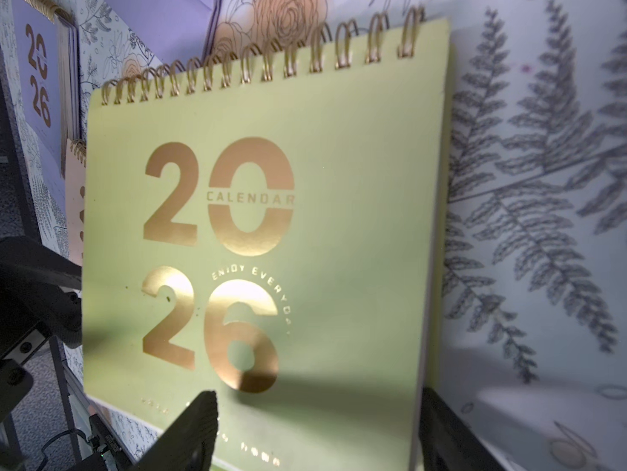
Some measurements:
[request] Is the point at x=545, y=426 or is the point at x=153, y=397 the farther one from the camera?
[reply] point at x=153, y=397
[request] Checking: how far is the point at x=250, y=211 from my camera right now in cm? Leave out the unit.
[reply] 10.0
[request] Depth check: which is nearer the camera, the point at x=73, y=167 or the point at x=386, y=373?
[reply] point at x=386, y=373
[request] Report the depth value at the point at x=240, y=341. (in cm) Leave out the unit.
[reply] 10.0
